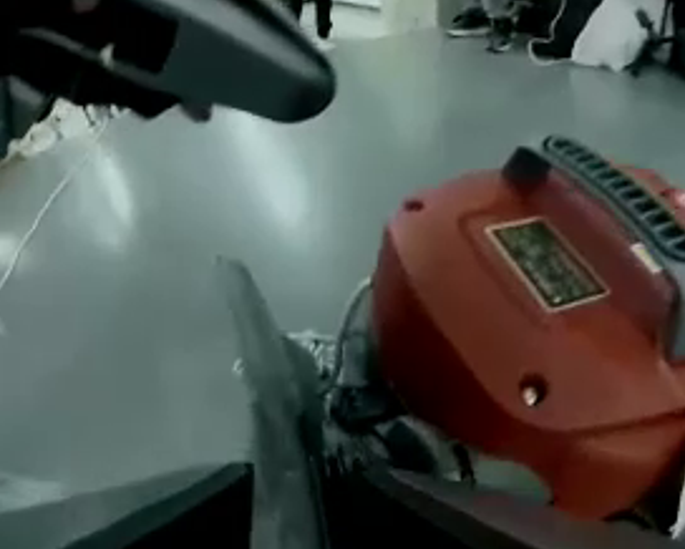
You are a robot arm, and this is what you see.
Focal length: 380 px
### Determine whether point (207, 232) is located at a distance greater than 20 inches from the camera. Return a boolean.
true

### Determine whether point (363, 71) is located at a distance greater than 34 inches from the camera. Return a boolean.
true

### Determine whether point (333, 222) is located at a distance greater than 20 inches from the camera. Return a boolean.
true

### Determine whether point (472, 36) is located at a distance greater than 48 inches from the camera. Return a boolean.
true

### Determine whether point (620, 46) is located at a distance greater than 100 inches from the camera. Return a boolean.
false

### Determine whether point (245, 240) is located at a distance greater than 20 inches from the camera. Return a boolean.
true

